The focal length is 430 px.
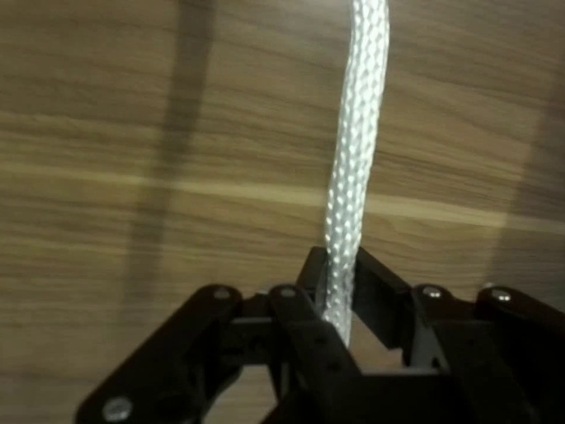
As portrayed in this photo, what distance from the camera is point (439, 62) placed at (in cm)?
26.9

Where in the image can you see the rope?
(355, 148)

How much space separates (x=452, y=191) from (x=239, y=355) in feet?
0.757

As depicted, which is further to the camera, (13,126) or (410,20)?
(410,20)

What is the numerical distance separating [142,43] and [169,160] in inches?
2.16

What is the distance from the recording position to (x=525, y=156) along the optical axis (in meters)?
0.324

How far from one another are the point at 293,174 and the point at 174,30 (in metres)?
0.097

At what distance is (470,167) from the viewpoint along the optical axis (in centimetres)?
30.4

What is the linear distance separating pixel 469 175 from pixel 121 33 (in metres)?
0.238

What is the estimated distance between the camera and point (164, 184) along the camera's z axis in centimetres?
21.5

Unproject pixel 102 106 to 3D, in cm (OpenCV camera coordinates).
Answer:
(-8.3, -4.8, 19.4)

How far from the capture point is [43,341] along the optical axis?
0.209 m

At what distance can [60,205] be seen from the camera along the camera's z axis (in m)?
0.197

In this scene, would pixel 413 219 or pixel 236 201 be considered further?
pixel 413 219

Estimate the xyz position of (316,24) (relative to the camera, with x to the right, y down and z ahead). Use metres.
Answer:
(0.017, -0.098, 0.228)

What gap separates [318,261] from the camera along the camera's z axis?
155 millimetres

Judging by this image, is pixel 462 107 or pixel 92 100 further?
pixel 462 107

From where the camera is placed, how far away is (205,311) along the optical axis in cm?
11.4
